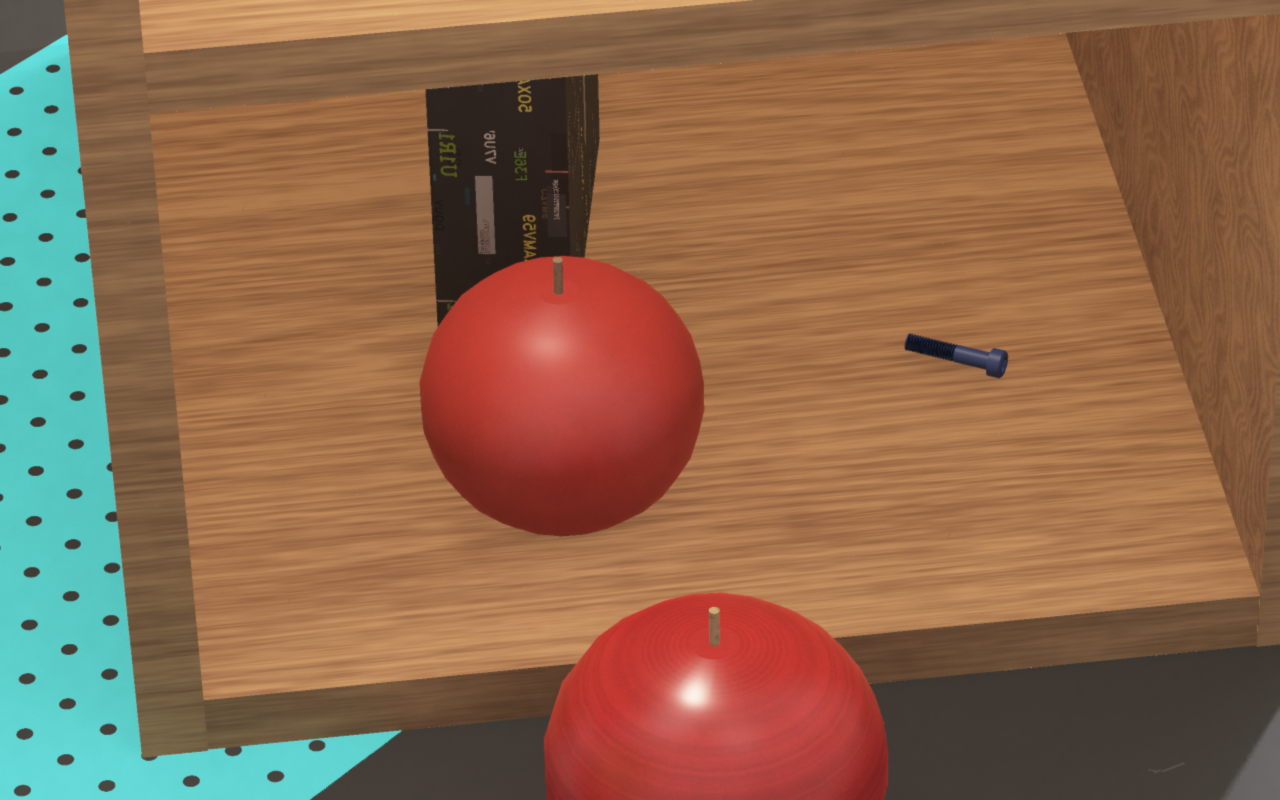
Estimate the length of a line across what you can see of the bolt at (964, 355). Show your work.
True span ≈ 2.9 cm
Edge pixels: (905, 342), (1006, 365)
Apparent span = √((1006 − 905)² + (365 − 342)²) = 104 px
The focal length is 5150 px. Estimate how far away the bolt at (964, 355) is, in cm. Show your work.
Distance = focal length × true span ÷ apparent span = 5150 × 2.9 ÷ 104 = 143.6 cm
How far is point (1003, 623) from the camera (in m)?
1.311
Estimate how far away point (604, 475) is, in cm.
130.3
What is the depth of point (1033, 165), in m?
1.465
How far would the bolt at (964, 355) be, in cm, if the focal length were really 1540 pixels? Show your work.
Distance = focal length × true span ÷ apparent span = 1540 × 2.9 ÷ 104 = 42.9 cm
